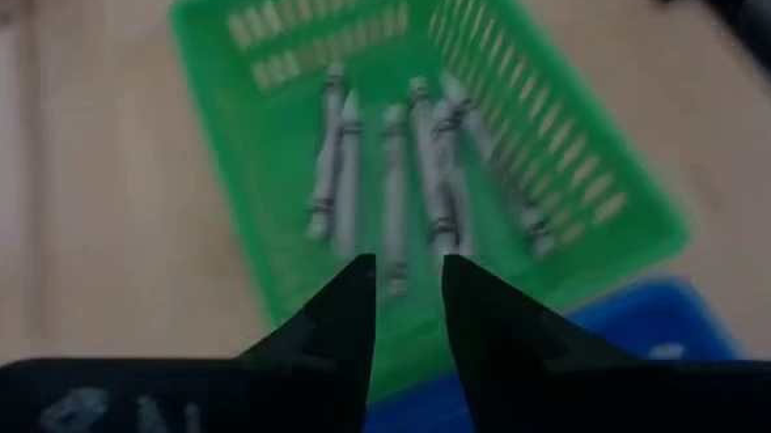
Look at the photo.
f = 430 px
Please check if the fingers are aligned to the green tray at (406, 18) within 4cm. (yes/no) No
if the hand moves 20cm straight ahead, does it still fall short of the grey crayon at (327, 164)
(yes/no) No
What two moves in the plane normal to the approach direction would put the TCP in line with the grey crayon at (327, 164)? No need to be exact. Left: 3cm, up: 1cm
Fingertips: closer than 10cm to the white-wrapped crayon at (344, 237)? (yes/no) Yes
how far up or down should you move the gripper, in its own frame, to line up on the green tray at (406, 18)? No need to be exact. Up: 7cm
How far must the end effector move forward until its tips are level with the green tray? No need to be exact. Roughly 11cm
